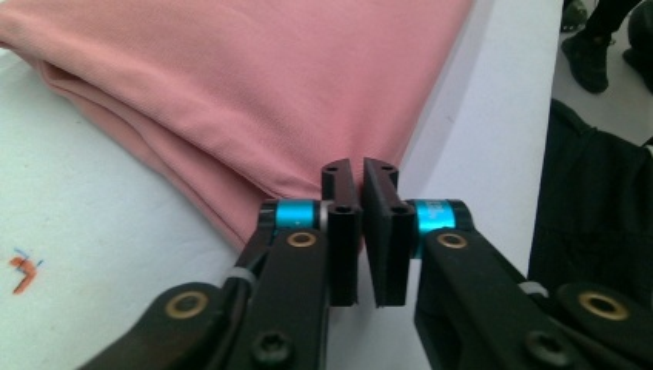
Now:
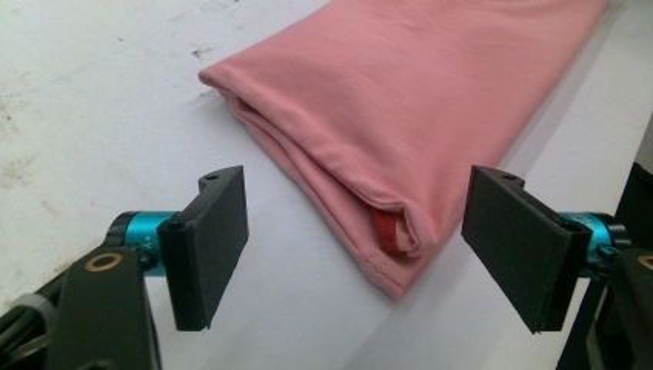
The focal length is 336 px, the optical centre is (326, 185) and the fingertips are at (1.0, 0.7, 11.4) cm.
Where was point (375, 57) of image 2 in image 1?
out of view
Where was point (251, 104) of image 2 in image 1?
[65, 67]
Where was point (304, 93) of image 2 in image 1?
[152, 42]
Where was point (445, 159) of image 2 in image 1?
[360, 115]
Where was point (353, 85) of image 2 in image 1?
[225, 26]
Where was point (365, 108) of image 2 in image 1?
[247, 57]
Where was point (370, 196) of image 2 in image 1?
[271, 185]
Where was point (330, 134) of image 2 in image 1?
[200, 98]
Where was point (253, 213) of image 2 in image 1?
[102, 232]
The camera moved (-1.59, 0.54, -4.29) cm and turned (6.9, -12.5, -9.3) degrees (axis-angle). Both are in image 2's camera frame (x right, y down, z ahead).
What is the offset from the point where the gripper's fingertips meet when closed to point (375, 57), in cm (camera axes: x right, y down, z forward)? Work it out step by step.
Same point in image 1: out of view, so can't triangulate
Estimated depth ≈ 21.7 cm
Right of the camera = (x - centre x) × depth / focal length = (375 - 326) × 21.7 / 336 = 3.2 cm
Down from the camera = (y - centre y) × depth / focal length = (57 - 185) × 21.7 / 336 = -8.3 cm
From the fingertips = (right, down, depth) - fingertips = (3.2, -8.3, 21.7) - (1.0, 0.7, 11.4) = (2.2, -9.0, 10.3) cm
If I closed now, would that point be between the fingertips? no
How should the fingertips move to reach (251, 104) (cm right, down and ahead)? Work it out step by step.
Same point in image 1: (65, 67)
Lens distortion: small
Corrected for the turn = (65, 67) rotated by (-6.9, 12.5, 9.3) degrees = (189, 93)
Shift in x = 189 - 251 = -62 px
Pixels from centre = 189 - 326 = -137 px
Depth = (focal length × move right - pixels from centre × move ahead) / shift = (336 × (-1.59) - (-137) × (-4.29)) / (-62) = (-534.24 - 587.73) / (-62) = -1121.97 / (-62) = 18.1 cm
Right of the camera = (x - centre x) × depth / focal length = (251 - 326) × 18.1 / 336 = -4.0 cm
Down from the camera = (y - centre y) × depth / focal length = (104 - 185) × 18.1 / 336 = -4.4 cm
From the fingertips = (right, down, depth) - fingertips = (-4.0, -4.4, 18.1) - (1.0, 0.7, 11.4) = (-5.0, -5.1, 6.7) cm
If I closed now, would that point be between the fingertips? no
